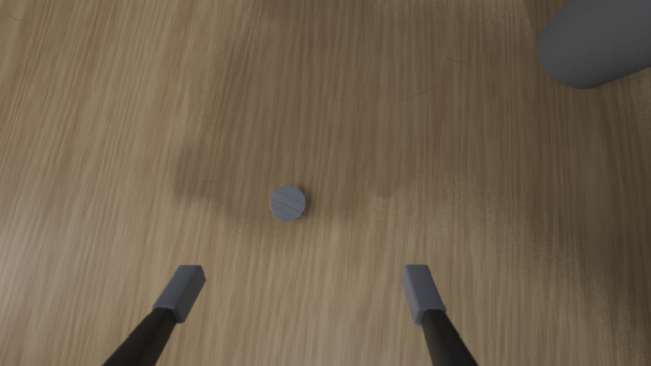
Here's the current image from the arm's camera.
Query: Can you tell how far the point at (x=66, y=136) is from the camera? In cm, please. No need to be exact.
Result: 14 cm
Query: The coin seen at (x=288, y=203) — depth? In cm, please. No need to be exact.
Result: 14 cm
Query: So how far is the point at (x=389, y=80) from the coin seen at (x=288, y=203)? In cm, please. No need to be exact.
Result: 9 cm
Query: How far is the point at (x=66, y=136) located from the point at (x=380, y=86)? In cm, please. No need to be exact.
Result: 18 cm
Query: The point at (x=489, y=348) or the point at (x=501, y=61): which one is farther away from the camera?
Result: The point at (x=501, y=61)
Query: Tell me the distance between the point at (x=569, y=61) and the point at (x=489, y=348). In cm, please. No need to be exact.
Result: 15 cm
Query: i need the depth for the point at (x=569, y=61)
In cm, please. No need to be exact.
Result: 14 cm
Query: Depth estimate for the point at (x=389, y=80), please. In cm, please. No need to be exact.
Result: 15 cm
